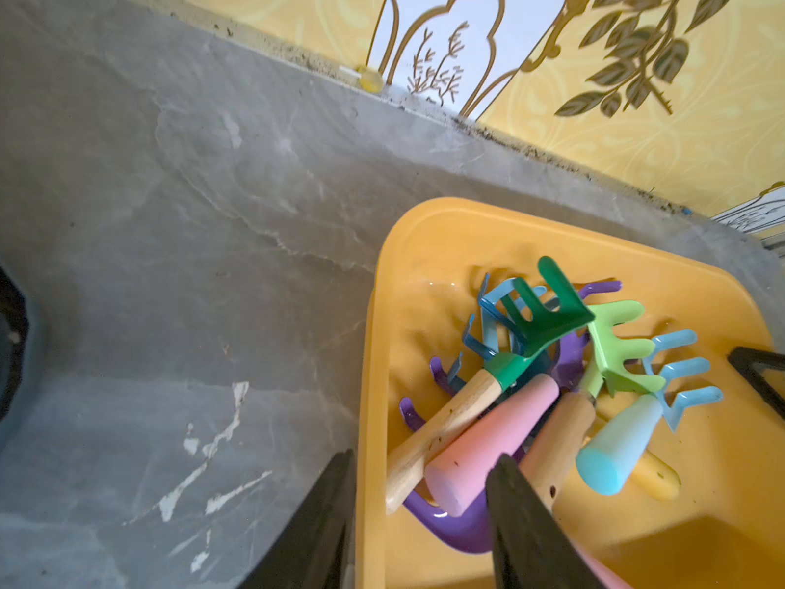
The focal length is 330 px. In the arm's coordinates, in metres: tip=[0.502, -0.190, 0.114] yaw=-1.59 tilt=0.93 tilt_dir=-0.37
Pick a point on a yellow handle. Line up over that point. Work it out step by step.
Yellow handle: pixel (460, 412)
Going straight down, the gripper lands at: (386, 463)
Error right in the picture ≈ 0.044 m
Error up in the picture ≈ 0.018 m
Picture right, in the arm's axes = (cos(yaw), sin(yaw)) = (cos(-1.59), sin(-1.59)) = (-0.019, -1.000)
Picture up, in the arm's axes = (-sin(yaw), cos(yaw)) = (1.000, -0.019)
Move = error right * picture right + error up * picture up = 0.044 * (-0.019, -1.000) + 0.018 * (1.000, -0.019) = (0.017, -0.044) m
Goal = tip + move = (0.502, -0.190) + (0.017, -0.044) = (0.519, -0.234) m
Distance to move = sqrt(0.017^2 + (-0.044)^2) = 0.047 m
Already lined up (within 0.02 m)? 0.047 >= 0.02, so no
